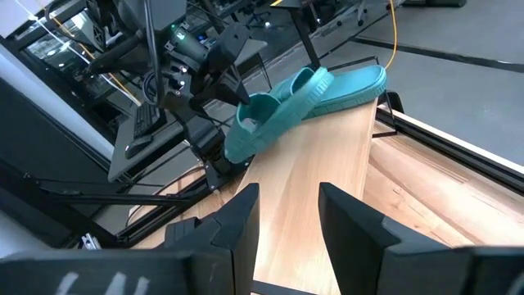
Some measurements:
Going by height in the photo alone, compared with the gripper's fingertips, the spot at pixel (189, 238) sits lower.
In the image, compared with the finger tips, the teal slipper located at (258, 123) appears higher.
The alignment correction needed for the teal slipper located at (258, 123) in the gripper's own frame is 26 millimetres left and 67 millimetres down.
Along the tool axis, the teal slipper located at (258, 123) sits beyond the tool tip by 350 millimetres.
